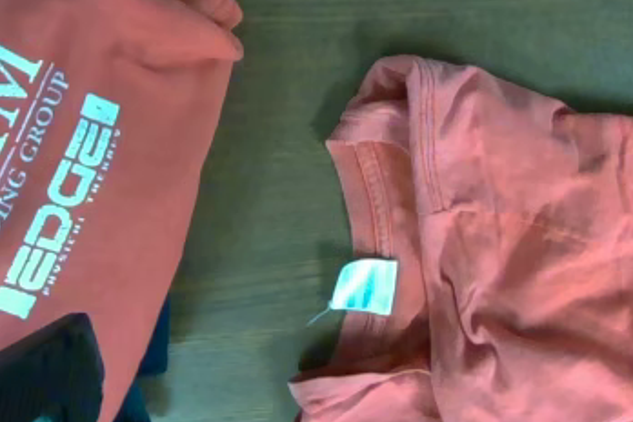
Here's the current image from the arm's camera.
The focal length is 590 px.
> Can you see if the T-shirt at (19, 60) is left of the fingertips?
Yep.
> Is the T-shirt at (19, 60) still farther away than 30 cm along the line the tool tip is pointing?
Nope.
